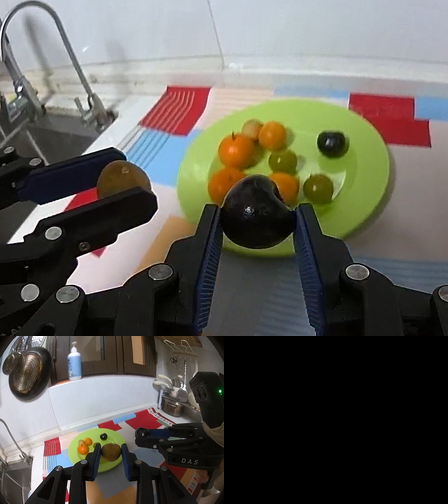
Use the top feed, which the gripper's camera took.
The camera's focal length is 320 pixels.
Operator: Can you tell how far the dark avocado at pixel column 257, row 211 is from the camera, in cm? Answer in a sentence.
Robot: The dark avocado at pixel column 257, row 211 appears at a camera distance of 10.8 cm.
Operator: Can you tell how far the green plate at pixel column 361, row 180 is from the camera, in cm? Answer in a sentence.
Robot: The green plate at pixel column 361, row 180 appears at a camera distance of 28.7 cm.
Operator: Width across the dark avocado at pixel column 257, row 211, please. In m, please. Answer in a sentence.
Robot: The physical width of the dark avocado at pixel column 257, row 211 comes out to 0.025 m.
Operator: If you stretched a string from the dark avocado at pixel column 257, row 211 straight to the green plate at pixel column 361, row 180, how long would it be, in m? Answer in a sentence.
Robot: The estimated distance from the green plate at pixel column 361, row 180 to the dark avocado at pixel column 257, row 211 is 0.205 m.
